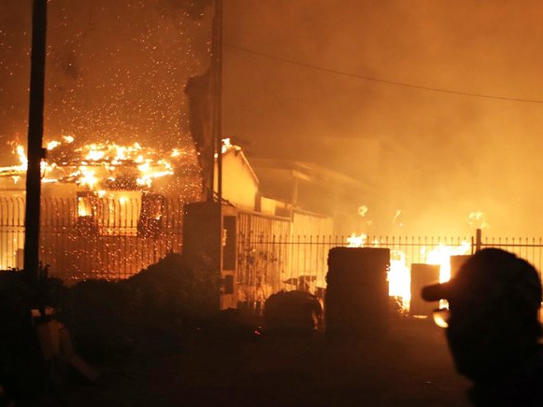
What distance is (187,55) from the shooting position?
1016 inches

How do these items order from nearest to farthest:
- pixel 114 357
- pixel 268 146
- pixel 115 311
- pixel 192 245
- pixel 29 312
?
pixel 29 312 < pixel 114 357 < pixel 115 311 < pixel 192 245 < pixel 268 146

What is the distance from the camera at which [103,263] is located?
22.4 metres

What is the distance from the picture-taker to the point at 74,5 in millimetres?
27691

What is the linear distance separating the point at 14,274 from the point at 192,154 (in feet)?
45.8

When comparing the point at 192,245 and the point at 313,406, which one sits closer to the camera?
the point at 313,406

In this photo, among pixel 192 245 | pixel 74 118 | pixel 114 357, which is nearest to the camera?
pixel 114 357

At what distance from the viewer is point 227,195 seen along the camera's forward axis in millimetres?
25773

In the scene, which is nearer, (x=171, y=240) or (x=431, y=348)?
(x=431, y=348)

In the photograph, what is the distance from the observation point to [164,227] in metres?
21.9

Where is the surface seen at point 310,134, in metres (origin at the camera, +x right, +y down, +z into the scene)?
(2.20, -3.87, 46.74)

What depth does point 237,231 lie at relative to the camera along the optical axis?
22.3 m

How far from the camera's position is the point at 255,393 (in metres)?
11.4

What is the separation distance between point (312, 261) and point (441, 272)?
1003 cm

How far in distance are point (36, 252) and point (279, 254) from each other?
41.7ft

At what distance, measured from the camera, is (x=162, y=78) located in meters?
27.0

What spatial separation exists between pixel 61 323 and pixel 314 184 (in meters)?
26.6

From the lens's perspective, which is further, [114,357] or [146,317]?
[146,317]

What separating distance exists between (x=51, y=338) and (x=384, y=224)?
35011 millimetres

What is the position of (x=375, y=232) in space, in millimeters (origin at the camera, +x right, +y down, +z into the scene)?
(5360, 1531, 42990)

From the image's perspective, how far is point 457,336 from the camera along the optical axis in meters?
2.06

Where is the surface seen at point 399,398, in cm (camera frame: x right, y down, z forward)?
(174, 265, 1126)

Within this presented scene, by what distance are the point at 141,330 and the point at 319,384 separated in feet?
15.3
